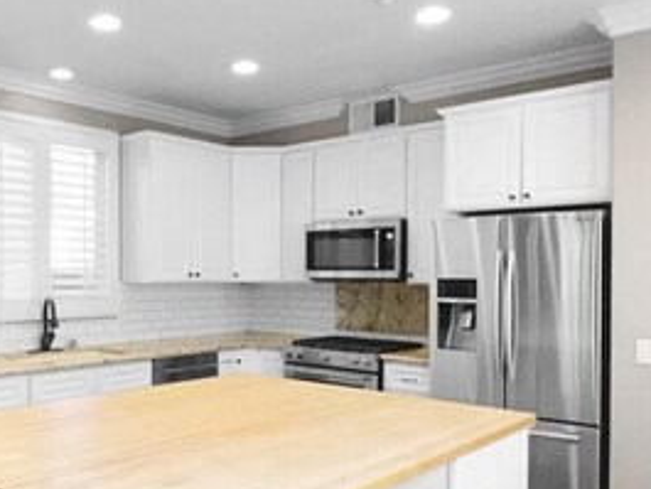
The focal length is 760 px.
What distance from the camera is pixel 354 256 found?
5306 millimetres

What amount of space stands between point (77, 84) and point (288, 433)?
11.3 ft

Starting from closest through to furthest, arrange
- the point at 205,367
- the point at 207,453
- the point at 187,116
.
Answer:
the point at 207,453 → the point at 205,367 → the point at 187,116

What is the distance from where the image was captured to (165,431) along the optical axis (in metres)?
2.24

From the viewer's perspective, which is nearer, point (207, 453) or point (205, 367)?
point (207, 453)

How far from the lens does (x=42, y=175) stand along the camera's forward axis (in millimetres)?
4710

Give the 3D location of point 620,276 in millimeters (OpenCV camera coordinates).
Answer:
(1370, 188, 3978)

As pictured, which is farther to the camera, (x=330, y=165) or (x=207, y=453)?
(x=330, y=165)

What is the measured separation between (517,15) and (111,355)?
2.79m

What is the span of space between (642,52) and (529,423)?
2127 mm

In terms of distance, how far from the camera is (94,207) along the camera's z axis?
506 centimetres

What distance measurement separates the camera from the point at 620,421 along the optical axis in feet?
12.9

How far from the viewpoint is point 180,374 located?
4770 mm

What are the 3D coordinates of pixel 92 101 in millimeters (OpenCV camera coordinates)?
(-1584, -951, 5134)

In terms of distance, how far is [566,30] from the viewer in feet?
14.3

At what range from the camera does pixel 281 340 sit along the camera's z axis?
580 centimetres

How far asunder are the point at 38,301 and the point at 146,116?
5.49 feet

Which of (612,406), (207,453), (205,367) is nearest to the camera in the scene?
(207,453)

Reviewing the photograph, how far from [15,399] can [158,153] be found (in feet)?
6.88

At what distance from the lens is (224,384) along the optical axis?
124 inches

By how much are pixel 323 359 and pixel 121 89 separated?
2.24m

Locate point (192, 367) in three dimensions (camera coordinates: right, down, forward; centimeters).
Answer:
(-87, 80, 486)

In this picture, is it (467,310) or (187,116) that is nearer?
(467,310)
